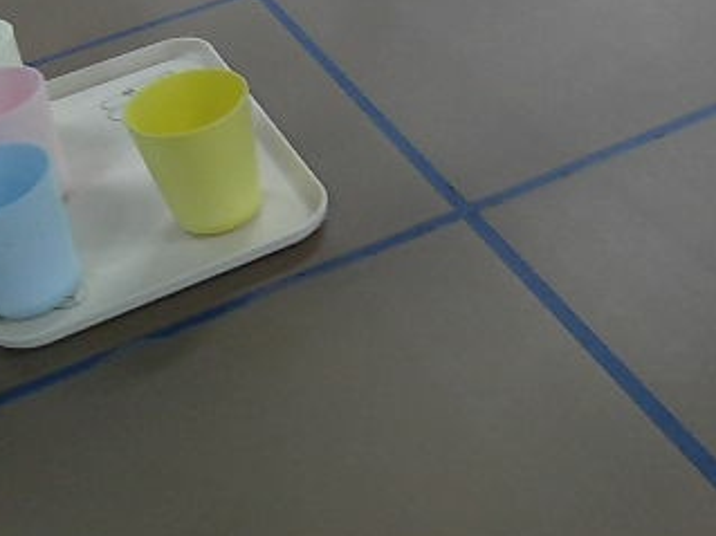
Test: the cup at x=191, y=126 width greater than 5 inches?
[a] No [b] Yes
[a]
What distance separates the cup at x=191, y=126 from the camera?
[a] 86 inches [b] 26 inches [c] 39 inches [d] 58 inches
[b]
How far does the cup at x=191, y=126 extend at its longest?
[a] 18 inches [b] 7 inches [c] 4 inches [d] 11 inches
[c]
